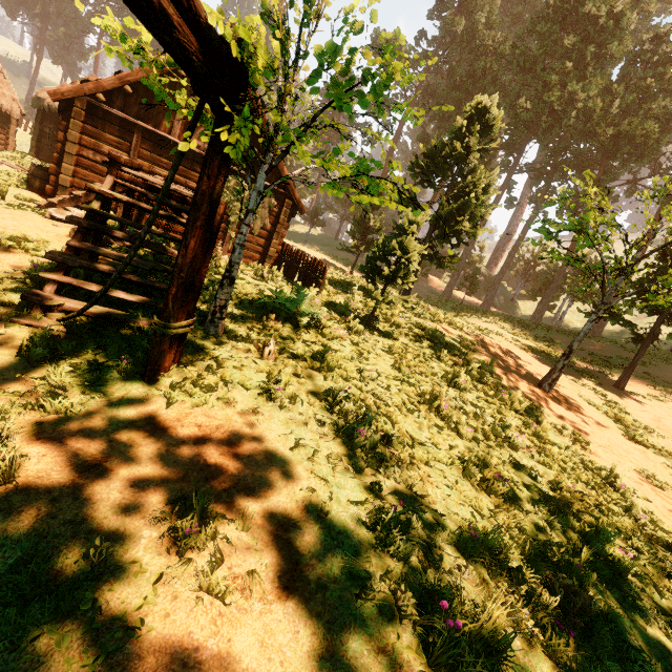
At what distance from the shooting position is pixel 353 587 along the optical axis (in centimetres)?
245

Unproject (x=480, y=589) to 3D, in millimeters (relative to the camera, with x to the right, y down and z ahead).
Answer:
(1212, 2128, 2820)

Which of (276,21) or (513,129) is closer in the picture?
(276,21)

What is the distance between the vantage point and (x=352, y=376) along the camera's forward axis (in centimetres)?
593

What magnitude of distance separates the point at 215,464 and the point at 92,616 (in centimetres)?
135

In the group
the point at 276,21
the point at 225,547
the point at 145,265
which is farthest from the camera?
the point at 145,265

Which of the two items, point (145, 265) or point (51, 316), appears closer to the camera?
point (51, 316)

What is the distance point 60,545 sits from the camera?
6.89 ft

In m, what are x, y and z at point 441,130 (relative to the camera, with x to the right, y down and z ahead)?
(10.97, -21.34, 34.94)

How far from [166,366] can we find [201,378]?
0.42 m

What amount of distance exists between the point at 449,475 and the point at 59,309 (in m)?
5.58

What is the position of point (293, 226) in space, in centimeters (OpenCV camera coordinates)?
(-715, -1845, 5650)

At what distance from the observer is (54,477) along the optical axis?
2492mm

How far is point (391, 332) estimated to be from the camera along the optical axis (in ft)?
33.2

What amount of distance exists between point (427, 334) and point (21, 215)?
1109cm

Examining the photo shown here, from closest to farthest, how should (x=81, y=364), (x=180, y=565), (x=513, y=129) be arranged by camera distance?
(x=180, y=565)
(x=81, y=364)
(x=513, y=129)

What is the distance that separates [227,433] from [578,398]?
521 inches

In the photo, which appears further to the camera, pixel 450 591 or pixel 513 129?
pixel 513 129

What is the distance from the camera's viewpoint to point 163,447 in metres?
3.09

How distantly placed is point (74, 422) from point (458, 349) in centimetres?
1034

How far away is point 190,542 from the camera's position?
7.55 feet

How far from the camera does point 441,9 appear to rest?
36.8m

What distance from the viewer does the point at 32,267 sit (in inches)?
199
